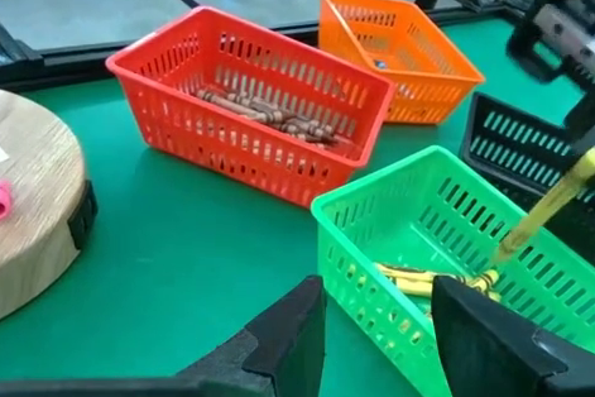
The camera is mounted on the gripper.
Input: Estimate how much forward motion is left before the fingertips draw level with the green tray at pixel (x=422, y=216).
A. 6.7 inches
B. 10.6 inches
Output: A
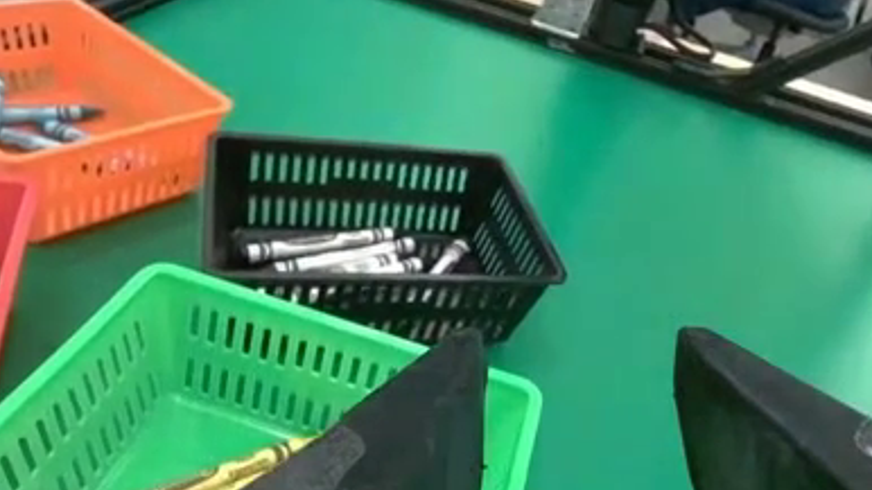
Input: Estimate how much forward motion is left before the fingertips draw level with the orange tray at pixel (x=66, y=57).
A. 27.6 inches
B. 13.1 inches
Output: B
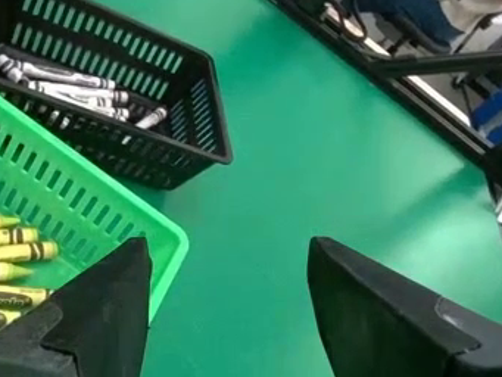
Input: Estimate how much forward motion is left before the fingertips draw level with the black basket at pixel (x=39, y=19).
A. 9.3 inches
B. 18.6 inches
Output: A
